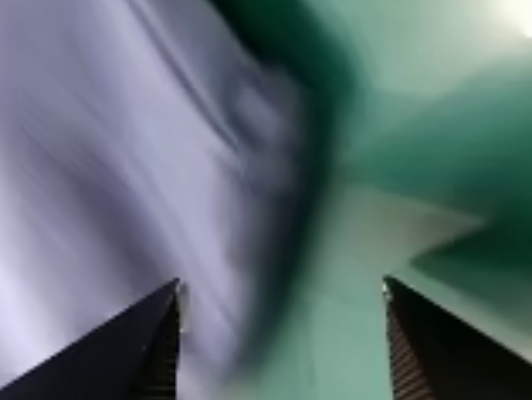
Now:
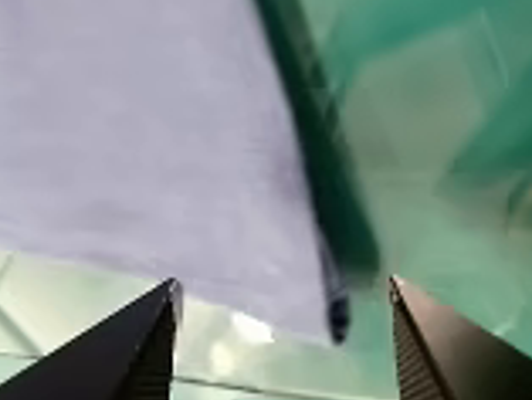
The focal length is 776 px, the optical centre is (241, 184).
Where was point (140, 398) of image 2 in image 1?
on the gripper
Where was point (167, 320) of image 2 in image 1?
on the gripper
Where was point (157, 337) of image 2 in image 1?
on the gripper
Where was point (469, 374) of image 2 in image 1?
on the gripper
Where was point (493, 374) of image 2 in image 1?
on the gripper
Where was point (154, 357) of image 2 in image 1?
on the gripper
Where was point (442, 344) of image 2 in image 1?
on the gripper
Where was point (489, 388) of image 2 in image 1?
on the gripper
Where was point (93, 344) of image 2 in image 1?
on the gripper
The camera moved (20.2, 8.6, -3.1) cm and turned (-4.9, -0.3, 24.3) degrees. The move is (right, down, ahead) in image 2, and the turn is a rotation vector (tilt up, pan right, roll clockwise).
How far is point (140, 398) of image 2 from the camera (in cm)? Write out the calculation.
Same point in image 1: it moves with the camera, so can't triangulate
Estimated depth ≈ 13.5 cm
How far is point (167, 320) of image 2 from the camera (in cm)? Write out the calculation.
Same point in image 1: it moves with the camera, so can't triangulate
Estimated depth ≈ 15.0 cm
